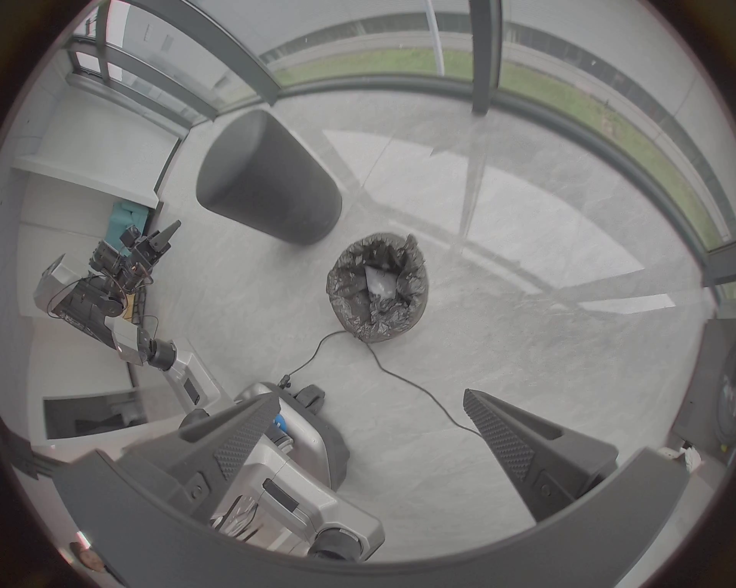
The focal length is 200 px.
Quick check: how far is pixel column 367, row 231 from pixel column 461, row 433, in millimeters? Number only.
811
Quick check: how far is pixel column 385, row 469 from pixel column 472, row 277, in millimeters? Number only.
804
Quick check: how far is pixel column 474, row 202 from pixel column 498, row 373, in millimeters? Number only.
581
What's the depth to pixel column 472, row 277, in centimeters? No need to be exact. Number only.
59
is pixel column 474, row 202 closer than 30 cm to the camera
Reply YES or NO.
NO
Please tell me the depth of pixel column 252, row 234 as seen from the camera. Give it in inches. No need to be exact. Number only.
38
